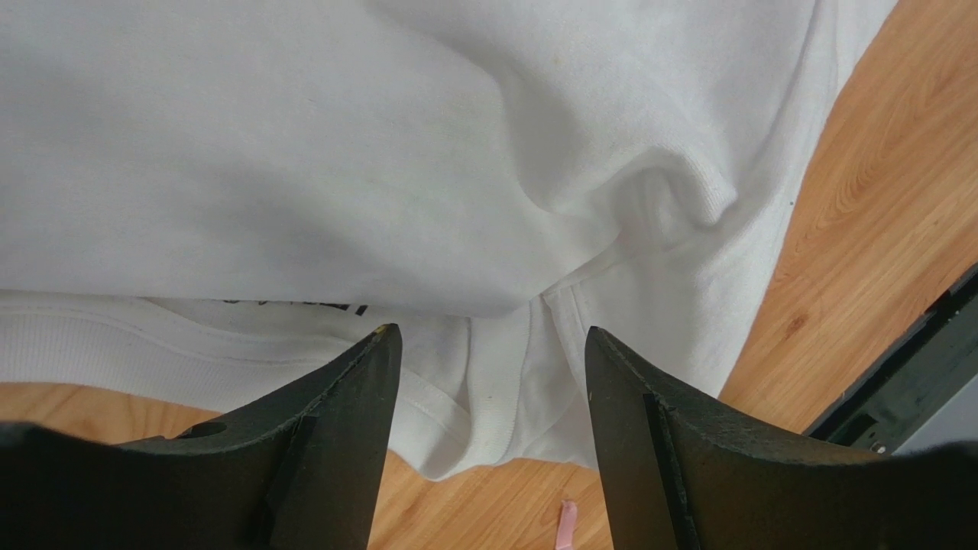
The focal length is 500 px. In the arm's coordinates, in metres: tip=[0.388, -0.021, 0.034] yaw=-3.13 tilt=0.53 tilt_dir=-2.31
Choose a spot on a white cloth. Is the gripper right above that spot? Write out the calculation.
White cloth: pixel (504, 169)
Spot straight below the gripper: (468, 304)
Gap right in the picture ≈ 0.012 m
Gap up in the picture ≈ 0.046 m
Picture right, in the arm's axes = (cos(yaw), sin(yaw)) = (cos(-3.13), sin(-3.13)) = (-1.000, -0.012)
Picture up, in the arm's axes = (-sin(yaw), cos(yaw)) = (0.012, -1.000)
Move = gap right × picture right + gap up × picture up = 0.012 × (-1.000, -0.012) + 0.046 × (0.012, -1.000) = (-0.011, -0.046) m
Goal = tip + move = (0.388, -0.021) + (-0.011, -0.046) = (0.377, -0.067) m
Distance to move = √((-0.011)² + (-0.046)²) = 0.047 m
Lined up (within 0.02 m)? 0.047 ≥ 0.02, so no
